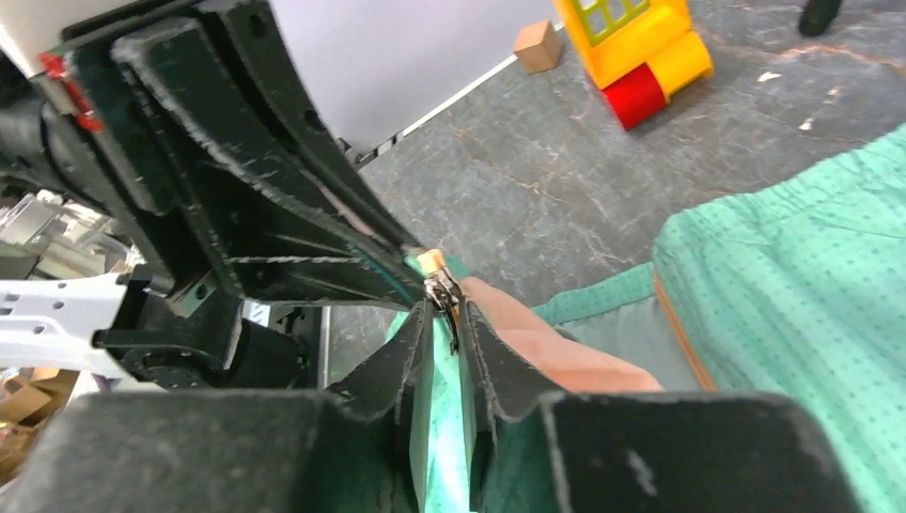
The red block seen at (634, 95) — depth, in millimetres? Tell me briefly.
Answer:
Depth: 302 millimeters.
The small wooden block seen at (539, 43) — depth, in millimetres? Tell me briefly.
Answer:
Depth: 393 millimeters.
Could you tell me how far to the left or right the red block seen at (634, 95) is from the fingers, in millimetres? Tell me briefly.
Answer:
Just about 122 millimeters right.
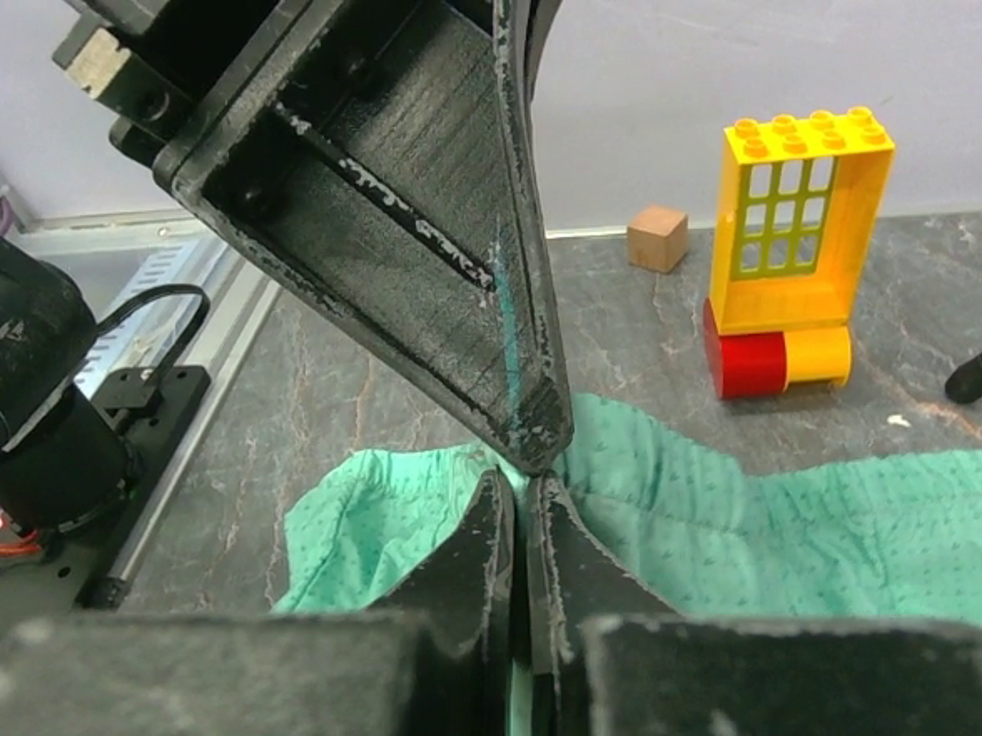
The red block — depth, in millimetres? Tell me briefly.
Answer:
Depth: 364 millimeters.
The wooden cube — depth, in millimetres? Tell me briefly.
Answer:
Depth: 464 millimeters.
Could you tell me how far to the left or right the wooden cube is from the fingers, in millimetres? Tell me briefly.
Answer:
Just about 85 millimeters right.
